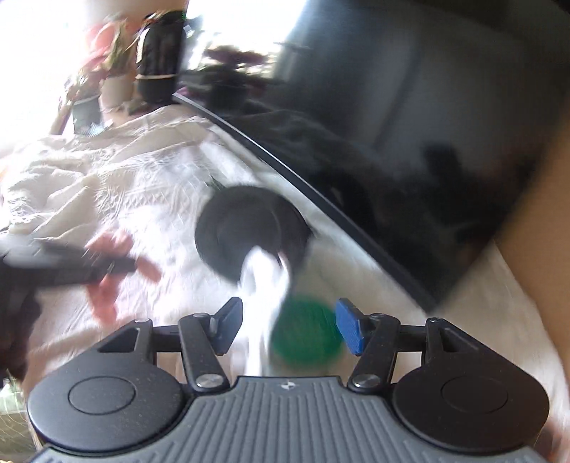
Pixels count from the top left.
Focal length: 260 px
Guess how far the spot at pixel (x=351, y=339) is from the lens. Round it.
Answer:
Approximately 4 in.
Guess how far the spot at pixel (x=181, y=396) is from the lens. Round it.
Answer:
Approximately 2 in.
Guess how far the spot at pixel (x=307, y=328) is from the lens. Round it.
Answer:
Approximately 8 in.
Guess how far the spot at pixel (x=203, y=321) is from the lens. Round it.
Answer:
Approximately 4 in.
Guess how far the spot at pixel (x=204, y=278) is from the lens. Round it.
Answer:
Approximately 11 in.
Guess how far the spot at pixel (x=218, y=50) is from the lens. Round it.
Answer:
Approximately 15 in.
